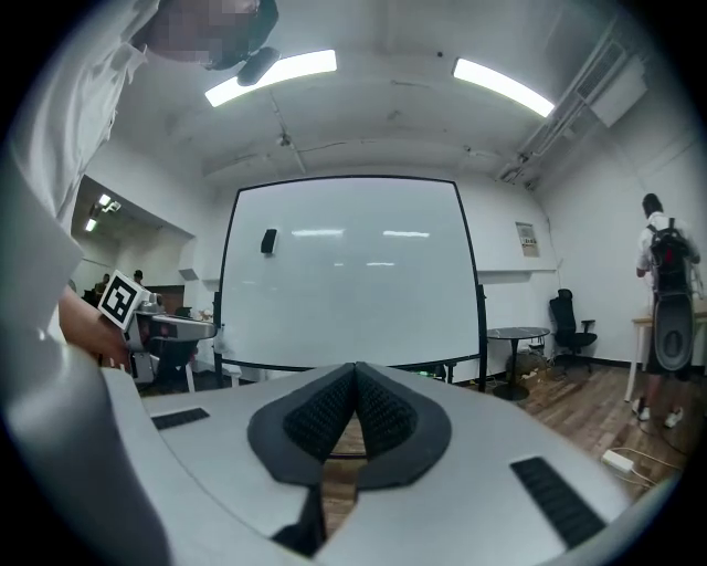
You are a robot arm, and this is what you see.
Q1. Could you tell me how far apart point (x=384, y=297) and point (x=386, y=249) really are? Round it. Say it as you would aloud.
A1. Twenty-two centimetres

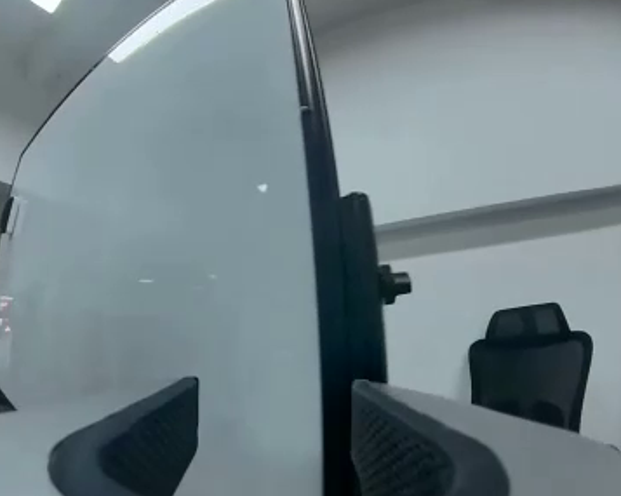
Q2. Could you tell me how far apart point (x=437, y=227) and point (x=472, y=145) really are? Round it. Say it as you would aloud.
A2. Fifty centimetres

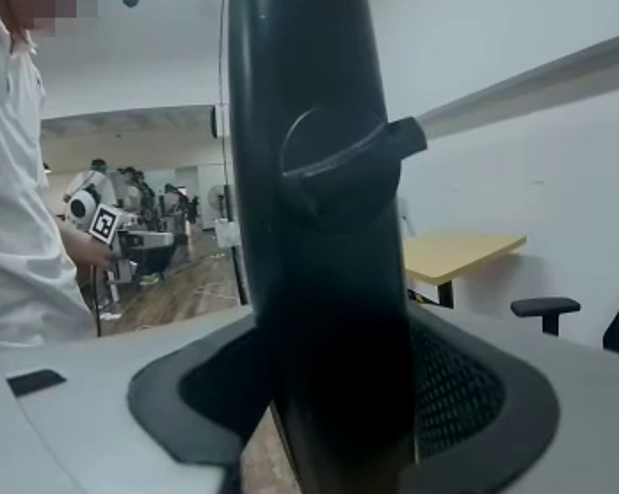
Q3. Could you tell me how far apart point (x=458, y=6) and point (x=474, y=258) really are? Round it. Say it as you would aloud.
A3. One hundred twenty-four centimetres

